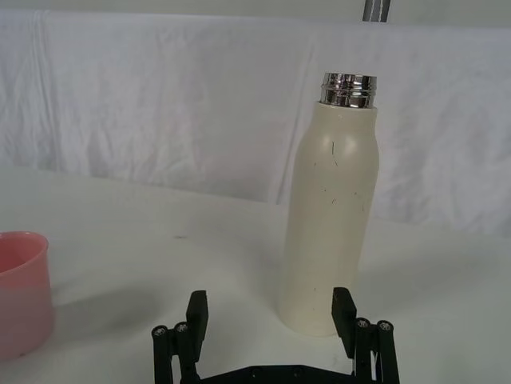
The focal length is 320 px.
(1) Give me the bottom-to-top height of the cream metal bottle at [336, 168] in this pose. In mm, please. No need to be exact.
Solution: 222 millimeters
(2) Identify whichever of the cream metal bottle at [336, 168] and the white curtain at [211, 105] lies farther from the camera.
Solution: the white curtain
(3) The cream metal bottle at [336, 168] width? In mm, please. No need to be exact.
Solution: 62 millimeters
